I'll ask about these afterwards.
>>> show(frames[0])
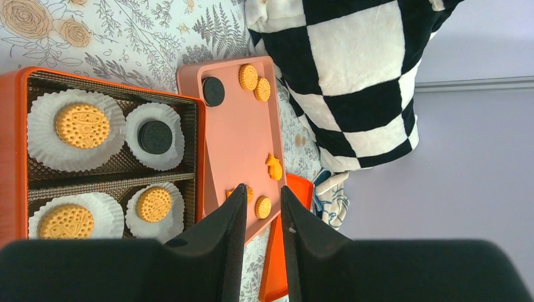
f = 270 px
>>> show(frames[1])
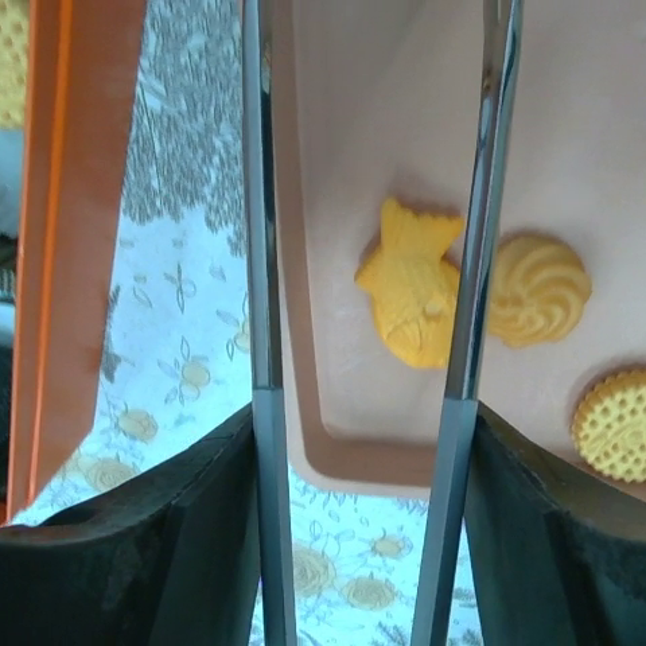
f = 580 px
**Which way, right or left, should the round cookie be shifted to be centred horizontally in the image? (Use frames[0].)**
Right.

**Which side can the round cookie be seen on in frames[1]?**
Right.

